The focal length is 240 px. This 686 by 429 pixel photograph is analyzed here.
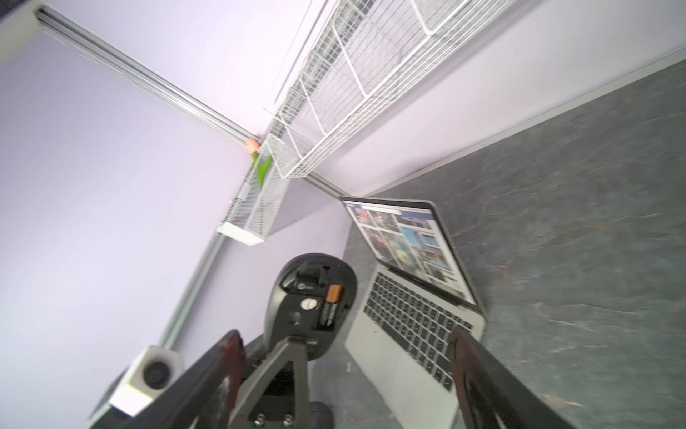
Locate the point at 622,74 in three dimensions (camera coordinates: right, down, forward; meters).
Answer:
(0.426, -0.192, 0.367)

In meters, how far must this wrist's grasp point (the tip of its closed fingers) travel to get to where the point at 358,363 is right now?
0.533

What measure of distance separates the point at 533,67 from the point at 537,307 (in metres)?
0.355

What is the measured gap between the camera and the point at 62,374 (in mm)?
499

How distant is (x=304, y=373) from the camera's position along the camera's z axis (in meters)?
0.165

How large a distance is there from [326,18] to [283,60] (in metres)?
0.147

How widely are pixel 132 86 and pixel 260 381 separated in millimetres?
863

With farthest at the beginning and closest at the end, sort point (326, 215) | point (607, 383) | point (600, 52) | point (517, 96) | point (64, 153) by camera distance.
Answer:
1. point (326, 215)
2. point (64, 153)
3. point (517, 96)
4. point (600, 52)
5. point (607, 383)

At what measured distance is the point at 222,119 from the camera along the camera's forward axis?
758 millimetres

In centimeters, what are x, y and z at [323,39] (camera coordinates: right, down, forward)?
(-3.8, -27.5, 42.1)

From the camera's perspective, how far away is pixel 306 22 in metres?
0.427

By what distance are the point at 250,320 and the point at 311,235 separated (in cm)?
31.2

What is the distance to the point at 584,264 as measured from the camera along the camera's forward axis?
1.014 ft

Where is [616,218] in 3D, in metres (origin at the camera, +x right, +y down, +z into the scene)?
(0.342, 0.012, 0.302)

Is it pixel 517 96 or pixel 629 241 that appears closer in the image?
pixel 629 241

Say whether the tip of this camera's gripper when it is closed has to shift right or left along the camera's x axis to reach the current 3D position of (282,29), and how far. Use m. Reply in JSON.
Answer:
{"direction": "left", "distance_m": 0.119}

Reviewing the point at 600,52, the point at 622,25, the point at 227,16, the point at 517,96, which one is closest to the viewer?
the point at 622,25

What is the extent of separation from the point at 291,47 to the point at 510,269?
54.5 cm

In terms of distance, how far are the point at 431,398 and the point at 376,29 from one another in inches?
22.44

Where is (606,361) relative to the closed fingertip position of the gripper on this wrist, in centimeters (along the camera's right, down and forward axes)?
(28.3, 10.5, 16.5)

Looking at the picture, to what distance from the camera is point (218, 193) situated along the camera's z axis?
0.737 metres

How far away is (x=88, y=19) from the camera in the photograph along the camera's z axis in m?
0.595

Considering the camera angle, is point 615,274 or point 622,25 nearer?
point 615,274

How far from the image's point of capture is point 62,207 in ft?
1.809

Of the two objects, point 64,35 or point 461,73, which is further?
point 64,35

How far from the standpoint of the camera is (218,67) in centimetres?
59.2

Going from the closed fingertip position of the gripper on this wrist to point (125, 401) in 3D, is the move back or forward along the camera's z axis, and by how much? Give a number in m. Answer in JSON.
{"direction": "forward", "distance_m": 0.058}
